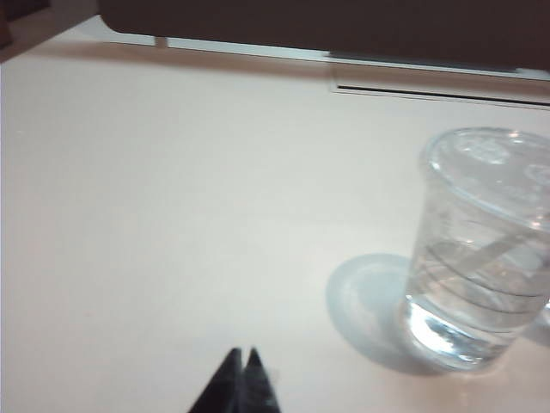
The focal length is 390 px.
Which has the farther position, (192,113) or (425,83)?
(425,83)

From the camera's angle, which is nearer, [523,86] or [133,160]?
[133,160]

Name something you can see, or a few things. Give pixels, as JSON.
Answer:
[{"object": "clear cup", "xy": [485, 249]}]

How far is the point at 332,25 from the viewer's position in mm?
675

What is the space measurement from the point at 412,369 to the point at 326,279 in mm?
83

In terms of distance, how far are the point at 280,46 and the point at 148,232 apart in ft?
1.656

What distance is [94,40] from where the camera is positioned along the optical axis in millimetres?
725

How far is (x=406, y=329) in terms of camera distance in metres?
0.247

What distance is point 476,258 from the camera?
0.182 m

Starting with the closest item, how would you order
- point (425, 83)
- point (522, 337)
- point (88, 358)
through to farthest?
1. point (88, 358)
2. point (522, 337)
3. point (425, 83)

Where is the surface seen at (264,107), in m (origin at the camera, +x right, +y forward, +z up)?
(-0.025, 0.535, 0.138)

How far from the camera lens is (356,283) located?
28.7 centimetres

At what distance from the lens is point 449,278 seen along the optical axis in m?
0.198

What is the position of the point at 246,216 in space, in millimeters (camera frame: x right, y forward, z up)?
(-32, 342, -8)

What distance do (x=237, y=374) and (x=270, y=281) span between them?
0.195 meters

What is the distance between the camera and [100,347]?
233 millimetres

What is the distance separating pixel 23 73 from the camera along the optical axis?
57.3cm
